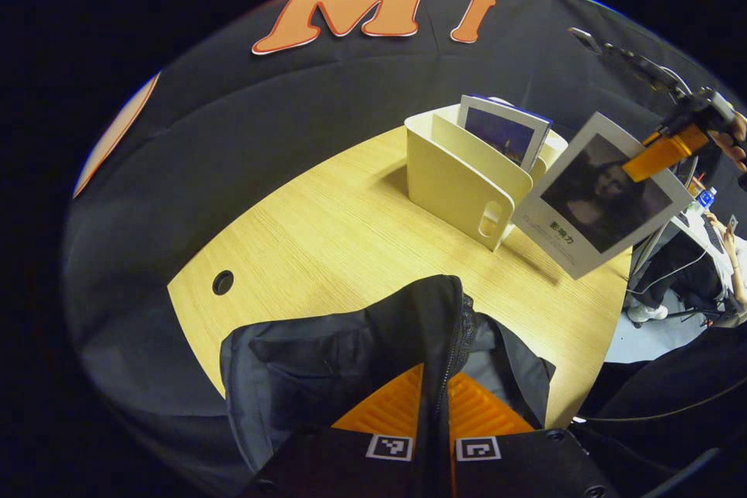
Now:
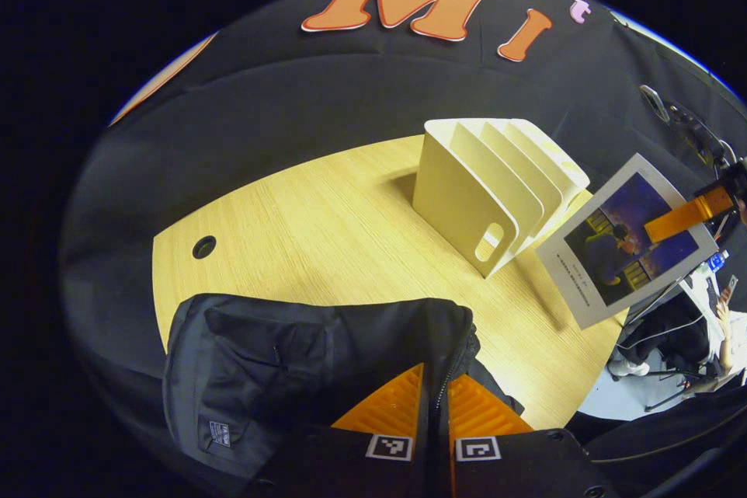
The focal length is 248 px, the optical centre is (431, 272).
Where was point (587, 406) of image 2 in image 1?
[613, 356]
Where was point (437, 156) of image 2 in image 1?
[422, 149]
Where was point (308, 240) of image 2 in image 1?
[323, 251]
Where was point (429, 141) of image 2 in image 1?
[412, 137]
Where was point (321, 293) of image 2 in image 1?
[350, 299]
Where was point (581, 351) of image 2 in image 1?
[595, 302]
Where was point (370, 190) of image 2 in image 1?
[365, 192]
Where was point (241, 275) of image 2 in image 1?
[269, 300]
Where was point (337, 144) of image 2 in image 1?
[319, 155]
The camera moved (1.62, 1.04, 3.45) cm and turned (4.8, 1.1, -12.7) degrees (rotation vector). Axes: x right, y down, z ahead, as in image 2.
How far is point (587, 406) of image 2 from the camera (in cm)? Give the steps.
Match in image 1: (613, 356)
Lens distortion: too large to triangulate
Depth by eye ≈ 112.2 cm
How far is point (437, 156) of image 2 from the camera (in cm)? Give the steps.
Match in image 1: (422, 149)
Lens distortion: too large to triangulate
Depth by eye ≈ 34.7 cm
